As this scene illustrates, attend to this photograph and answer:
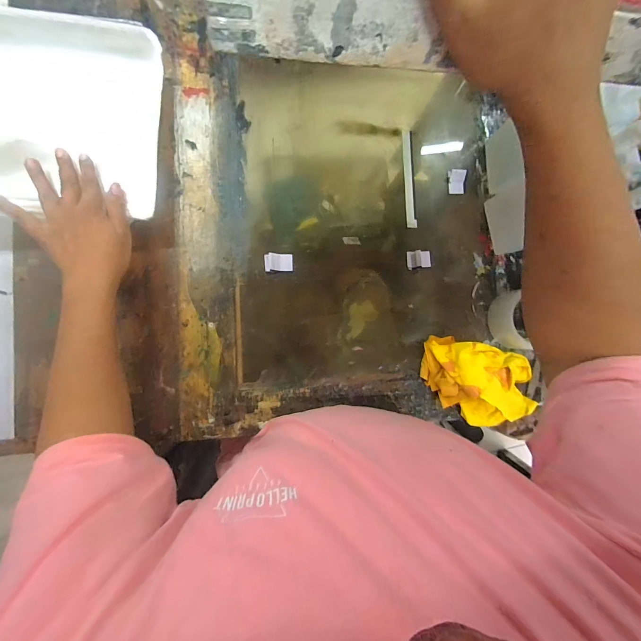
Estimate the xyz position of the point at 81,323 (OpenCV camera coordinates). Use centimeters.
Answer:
(-27.4, 0.4, 35.6)

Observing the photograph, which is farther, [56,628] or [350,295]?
[350,295]

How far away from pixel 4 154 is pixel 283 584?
2.009 ft

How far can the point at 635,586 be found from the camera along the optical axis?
18.2 cm

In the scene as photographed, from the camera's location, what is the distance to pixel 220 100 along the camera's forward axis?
0.492 metres

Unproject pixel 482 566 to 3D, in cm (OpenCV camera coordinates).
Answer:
(10.7, 16.3, 20.6)

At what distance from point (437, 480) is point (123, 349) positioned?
17.29 inches

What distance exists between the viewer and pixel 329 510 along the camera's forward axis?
0.248m

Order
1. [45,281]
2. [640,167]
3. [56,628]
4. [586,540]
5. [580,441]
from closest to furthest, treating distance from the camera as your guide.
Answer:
[56,628] < [586,540] < [580,441] < [640,167] < [45,281]

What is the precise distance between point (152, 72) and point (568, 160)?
51.9 cm

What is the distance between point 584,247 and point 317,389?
371 millimetres

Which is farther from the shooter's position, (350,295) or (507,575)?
(350,295)

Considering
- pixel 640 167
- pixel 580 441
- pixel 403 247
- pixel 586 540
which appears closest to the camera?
pixel 586 540

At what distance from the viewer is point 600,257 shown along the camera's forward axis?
22.5 cm

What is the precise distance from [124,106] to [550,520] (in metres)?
0.671

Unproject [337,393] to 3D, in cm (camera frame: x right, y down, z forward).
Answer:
(2.7, 11.6, 49.6)

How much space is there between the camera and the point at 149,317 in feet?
1.523

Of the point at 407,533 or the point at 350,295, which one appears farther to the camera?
the point at 350,295

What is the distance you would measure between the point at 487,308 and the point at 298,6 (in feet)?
1.606

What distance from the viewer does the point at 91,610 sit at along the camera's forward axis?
0.187 meters

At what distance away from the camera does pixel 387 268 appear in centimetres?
68.0

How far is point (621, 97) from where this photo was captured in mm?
345

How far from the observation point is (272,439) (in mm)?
371
